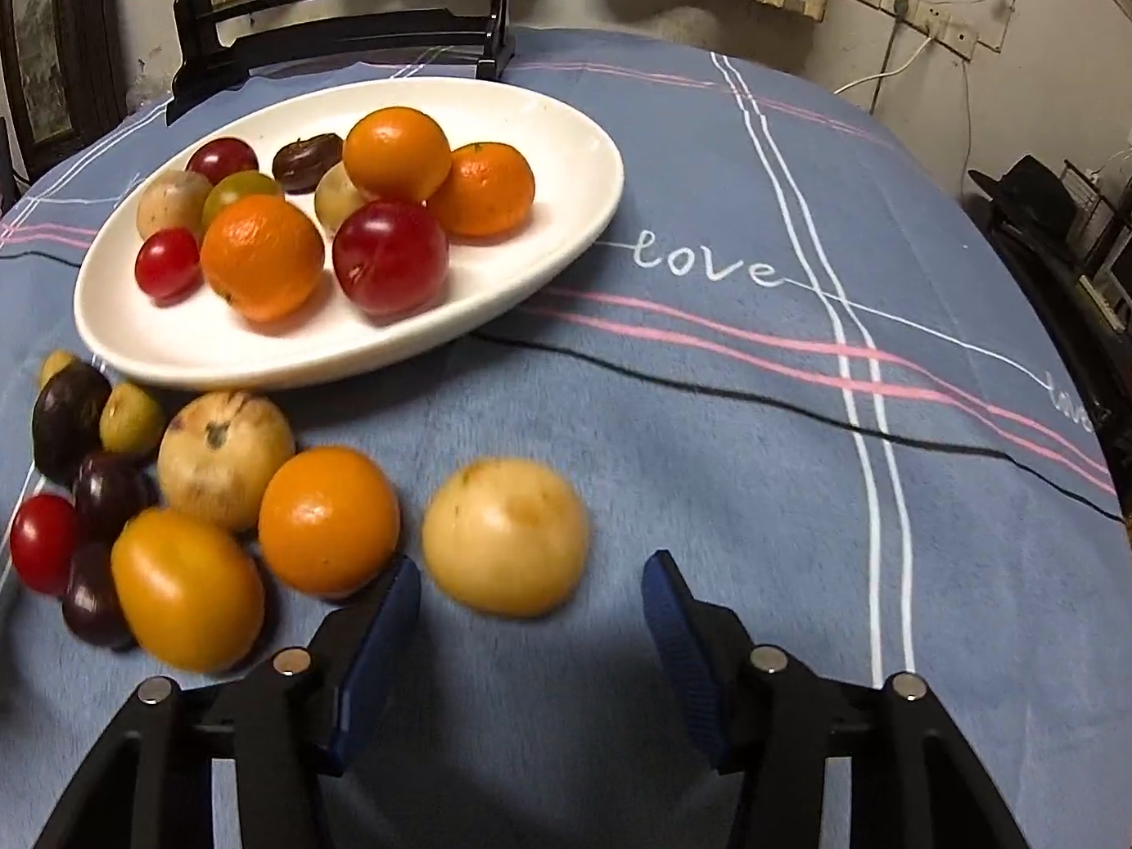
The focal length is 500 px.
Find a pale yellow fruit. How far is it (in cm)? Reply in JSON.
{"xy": [506, 535], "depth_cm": 10.0}
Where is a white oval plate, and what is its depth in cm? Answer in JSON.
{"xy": [572, 146], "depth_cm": 21.4}
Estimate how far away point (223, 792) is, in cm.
8.3
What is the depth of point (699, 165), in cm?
24.9
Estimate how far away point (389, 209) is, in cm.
14.3
